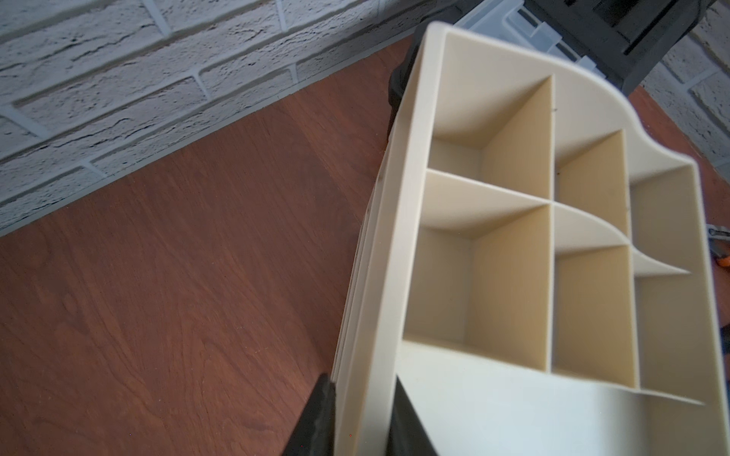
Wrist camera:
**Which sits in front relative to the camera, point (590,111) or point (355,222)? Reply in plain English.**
It looks like point (590,111) is nearer.

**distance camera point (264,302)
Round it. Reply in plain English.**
Close to 34 centimeters.

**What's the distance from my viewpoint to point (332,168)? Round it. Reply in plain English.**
Around 39 centimeters.

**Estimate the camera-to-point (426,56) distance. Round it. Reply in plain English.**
Point (426,56) sits about 10 centimeters away.

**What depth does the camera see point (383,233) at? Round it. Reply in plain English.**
Estimated at 9 centimeters.

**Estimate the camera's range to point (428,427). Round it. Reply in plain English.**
12 centimeters from the camera.

